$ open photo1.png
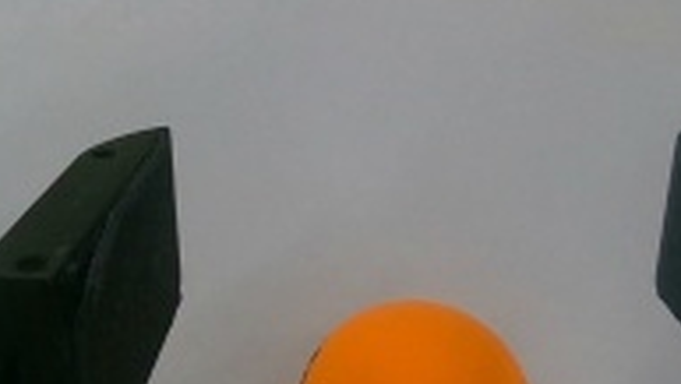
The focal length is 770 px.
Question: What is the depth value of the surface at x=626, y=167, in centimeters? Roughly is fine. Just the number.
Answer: 20

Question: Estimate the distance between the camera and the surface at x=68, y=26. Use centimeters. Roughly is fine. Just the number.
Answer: 20

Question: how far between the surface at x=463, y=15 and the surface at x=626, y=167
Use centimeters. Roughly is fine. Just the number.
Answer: 7

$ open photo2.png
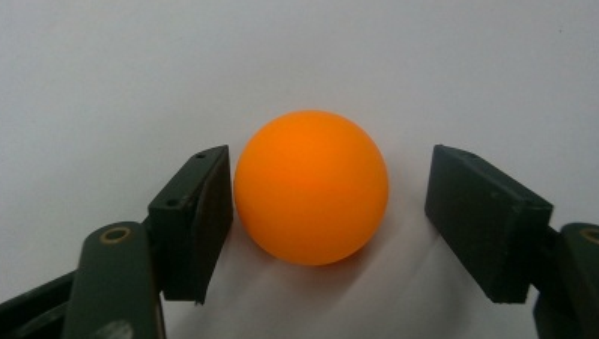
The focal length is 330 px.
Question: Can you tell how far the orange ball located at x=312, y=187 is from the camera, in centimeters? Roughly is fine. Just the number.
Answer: 7

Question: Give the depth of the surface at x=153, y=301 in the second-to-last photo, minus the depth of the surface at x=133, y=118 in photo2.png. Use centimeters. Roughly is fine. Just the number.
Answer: -3

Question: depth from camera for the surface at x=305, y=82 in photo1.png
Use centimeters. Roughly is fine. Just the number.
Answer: 20

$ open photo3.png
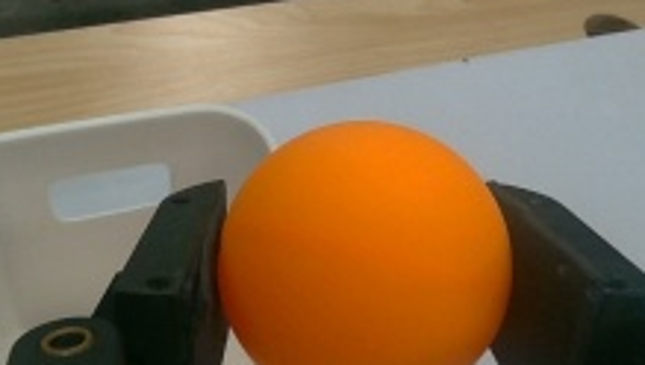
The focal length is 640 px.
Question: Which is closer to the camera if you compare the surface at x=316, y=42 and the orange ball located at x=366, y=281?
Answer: orange ball located at x=366, y=281

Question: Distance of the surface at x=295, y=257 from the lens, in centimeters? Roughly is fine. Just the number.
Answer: 8

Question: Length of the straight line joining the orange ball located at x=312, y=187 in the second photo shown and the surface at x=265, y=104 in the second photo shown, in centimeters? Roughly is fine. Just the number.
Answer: 6

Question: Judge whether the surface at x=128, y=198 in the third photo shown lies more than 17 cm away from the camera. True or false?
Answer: true

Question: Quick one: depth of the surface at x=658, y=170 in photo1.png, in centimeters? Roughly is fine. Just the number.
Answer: 20

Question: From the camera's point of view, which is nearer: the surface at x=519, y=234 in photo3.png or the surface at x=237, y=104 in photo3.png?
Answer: surface at x=519, y=234 in photo3.png

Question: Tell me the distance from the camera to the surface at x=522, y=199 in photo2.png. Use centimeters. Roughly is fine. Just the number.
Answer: 6

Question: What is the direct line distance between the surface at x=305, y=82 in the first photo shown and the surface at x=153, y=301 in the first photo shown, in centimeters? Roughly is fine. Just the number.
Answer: 12

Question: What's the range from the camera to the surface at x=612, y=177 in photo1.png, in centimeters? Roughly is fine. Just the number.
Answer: 19

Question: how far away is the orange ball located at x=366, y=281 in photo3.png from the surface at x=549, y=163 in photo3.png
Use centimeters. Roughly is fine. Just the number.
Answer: 30

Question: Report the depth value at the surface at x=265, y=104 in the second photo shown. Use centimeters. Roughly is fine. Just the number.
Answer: 13

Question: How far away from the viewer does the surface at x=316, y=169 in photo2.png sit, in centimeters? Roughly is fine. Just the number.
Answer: 7

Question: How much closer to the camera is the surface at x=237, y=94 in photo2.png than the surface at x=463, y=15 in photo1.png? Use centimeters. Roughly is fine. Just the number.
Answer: 10

